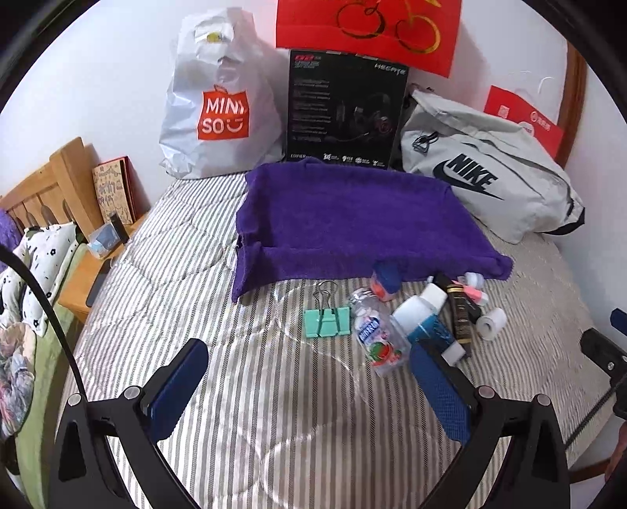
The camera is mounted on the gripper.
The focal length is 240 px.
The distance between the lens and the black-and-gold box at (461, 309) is 8 inches.
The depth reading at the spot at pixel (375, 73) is 12 inches.
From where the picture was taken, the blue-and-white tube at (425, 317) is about 8 inches away.
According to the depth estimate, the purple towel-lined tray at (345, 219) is 13 inches from the camera.
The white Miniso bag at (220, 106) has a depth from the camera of 11 inches.
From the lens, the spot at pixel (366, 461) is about 6 inches away.
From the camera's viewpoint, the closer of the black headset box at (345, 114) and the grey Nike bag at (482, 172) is the grey Nike bag.
